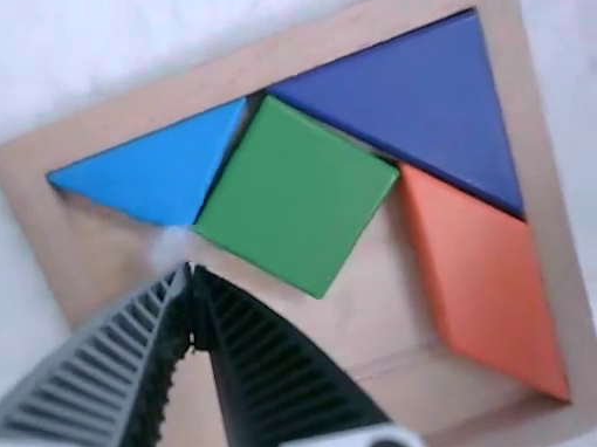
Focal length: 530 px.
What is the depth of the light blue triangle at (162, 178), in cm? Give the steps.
Real size ≈ 2.1 cm
Edges: (146, 135), (181, 225)
Size in pixels = √((181 - 146)² + (225 - 135)²) = 97 px
Depth = focal length × real size / size in pixels = 530 × 2.1 / 97 = 11.5 cm
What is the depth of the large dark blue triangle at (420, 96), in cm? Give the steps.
Real size ≈ 3.3 cm
Edges: (392, 156), (462, 12)
Size in pixels = √((462 - 392)² + (156 - 12)²) = 160 px
Depth = focal length × real size / size in pixels = 530 × 3.3 / 160 = 10.9 cm
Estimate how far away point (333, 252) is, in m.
0.119
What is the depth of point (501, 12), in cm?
11.2
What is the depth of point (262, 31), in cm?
11.9
